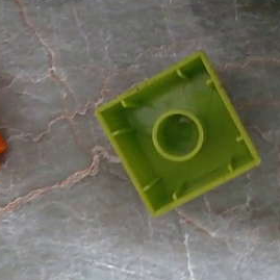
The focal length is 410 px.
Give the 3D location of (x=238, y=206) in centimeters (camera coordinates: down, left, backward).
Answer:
(2.1, -3.1, -12.3)

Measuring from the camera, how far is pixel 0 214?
0.142m

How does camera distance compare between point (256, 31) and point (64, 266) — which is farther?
point (64, 266)

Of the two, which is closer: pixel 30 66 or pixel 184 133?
pixel 184 133

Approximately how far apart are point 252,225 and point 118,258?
4.5cm

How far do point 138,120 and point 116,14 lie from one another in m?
0.036

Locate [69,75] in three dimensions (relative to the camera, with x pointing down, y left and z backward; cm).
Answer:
(-2.0, 2.1, -13.3)

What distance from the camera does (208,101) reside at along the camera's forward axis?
0.354 ft

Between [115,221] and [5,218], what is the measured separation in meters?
0.037

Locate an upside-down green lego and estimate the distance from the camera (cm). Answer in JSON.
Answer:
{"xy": [177, 131], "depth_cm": 11.1}

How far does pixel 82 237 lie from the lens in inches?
5.36

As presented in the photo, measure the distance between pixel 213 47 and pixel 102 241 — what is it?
7.1 centimetres

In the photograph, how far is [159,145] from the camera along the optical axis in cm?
10.5

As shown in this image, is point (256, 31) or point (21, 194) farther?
point (21, 194)

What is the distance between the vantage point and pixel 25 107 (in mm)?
137

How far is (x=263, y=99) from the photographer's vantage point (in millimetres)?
119

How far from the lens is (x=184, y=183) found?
11.3cm

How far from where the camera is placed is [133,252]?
5.21 inches
